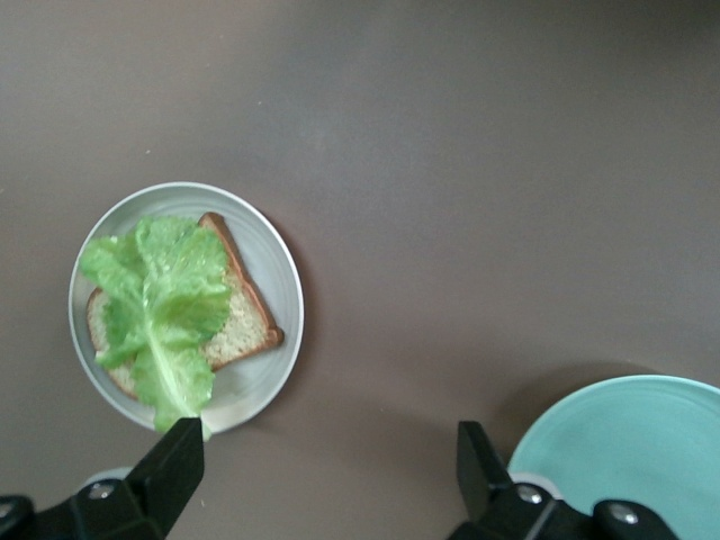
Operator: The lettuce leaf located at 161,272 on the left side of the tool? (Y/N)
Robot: Y
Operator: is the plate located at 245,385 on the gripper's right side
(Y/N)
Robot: N
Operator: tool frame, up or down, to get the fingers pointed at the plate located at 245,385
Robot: down
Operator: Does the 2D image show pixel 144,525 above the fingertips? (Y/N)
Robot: N
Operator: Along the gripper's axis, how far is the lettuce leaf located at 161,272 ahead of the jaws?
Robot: 16.2 centimetres
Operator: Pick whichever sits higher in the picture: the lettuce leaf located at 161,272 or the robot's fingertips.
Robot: the lettuce leaf located at 161,272
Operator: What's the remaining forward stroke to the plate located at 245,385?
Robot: 17.5 centimetres
